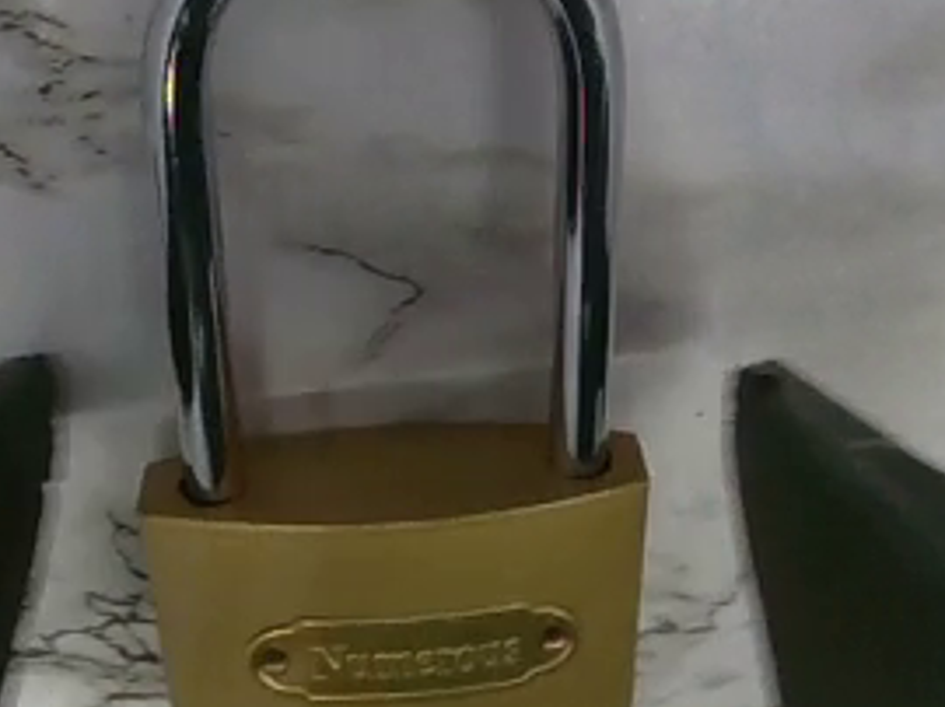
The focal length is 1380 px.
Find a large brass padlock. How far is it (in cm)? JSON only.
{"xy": [397, 603], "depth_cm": 15.3}
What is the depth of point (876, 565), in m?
0.092
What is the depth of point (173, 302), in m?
0.141
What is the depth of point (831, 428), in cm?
11.8
